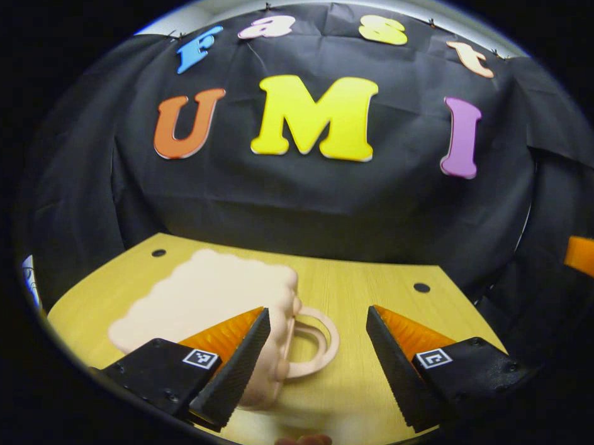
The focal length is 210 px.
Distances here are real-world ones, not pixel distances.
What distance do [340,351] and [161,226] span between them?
77.4 cm

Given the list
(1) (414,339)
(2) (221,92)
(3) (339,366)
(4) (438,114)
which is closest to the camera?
(1) (414,339)

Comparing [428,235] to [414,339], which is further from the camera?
[428,235]

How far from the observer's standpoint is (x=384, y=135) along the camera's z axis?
0.438 metres

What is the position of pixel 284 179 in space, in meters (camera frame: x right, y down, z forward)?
(-0.037, -0.132, 0.527)

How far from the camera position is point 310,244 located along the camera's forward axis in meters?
0.587

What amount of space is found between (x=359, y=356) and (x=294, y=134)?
1.903 feet

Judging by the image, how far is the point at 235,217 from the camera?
59.4 cm

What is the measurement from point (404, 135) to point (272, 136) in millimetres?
355

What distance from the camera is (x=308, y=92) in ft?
1.426

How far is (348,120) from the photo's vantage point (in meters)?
0.444

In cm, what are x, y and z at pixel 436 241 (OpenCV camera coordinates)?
(43.6, 6.9, 51.5)

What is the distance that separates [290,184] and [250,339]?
47.5cm

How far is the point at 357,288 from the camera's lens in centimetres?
45.5

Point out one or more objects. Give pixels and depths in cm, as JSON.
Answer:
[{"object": "wooden table", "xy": [362, 286], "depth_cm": 46.3}]

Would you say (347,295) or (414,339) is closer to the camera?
(414,339)

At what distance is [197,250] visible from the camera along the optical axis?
0.601 m

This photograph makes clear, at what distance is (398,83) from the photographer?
0.375 meters
